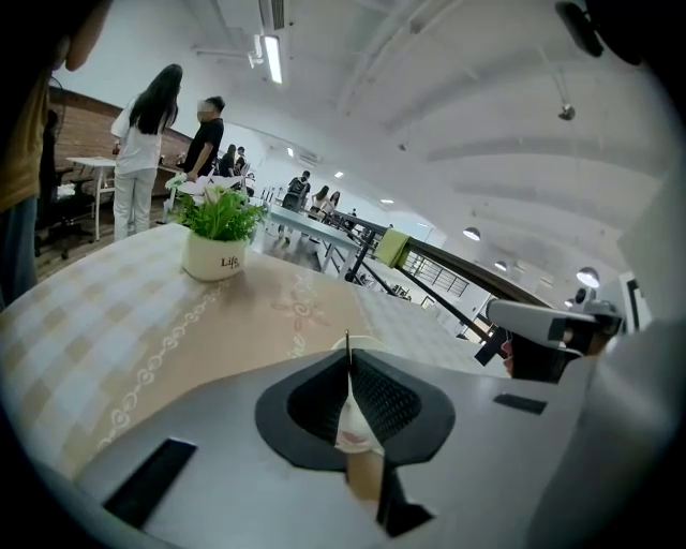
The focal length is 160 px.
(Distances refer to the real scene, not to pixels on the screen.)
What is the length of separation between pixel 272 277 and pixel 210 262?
0.143 m

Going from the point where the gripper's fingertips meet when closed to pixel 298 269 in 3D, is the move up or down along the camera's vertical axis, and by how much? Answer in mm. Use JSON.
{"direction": "up", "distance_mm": 61}

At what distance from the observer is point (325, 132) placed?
2.846 meters

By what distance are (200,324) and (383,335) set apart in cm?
34.7

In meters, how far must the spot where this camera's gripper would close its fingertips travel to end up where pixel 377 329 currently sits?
0.279

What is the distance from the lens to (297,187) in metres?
2.570

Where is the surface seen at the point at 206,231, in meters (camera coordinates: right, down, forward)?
(-0.215, -0.064, 0.203)

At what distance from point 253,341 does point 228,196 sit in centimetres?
21.8

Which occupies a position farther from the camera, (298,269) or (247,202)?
(298,269)

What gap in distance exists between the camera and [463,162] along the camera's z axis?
94.11 inches

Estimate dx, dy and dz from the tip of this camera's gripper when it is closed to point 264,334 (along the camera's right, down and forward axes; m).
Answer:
(-0.128, 0.039, 0.109)

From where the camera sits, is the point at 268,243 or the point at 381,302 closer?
the point at 381,302

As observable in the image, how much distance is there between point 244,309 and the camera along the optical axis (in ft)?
0.770

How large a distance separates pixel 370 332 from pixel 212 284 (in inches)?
12.79

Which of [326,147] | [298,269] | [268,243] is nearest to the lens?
[298,269]

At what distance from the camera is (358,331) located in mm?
329

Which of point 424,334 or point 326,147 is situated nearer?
point 424,334

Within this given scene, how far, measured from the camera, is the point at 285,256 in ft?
7.536

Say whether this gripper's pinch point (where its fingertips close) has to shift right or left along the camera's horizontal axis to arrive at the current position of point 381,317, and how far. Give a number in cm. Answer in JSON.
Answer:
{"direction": "right", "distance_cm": 9.1}

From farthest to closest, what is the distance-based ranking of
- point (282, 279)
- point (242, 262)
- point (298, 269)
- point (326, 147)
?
point (326, 147) → point (298, 269) → point (282, 279) → point (242, 262)

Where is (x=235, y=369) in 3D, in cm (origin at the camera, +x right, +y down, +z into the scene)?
(-12.9, 11.4, 15.2)

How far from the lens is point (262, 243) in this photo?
234.3cm

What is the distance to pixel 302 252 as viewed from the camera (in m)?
2.797

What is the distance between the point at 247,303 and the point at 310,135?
158.05 inches

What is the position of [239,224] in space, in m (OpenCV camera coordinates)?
(-0.178, -0.081, 0.241)

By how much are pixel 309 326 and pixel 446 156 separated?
396.8 cm

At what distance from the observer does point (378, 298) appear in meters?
0.542
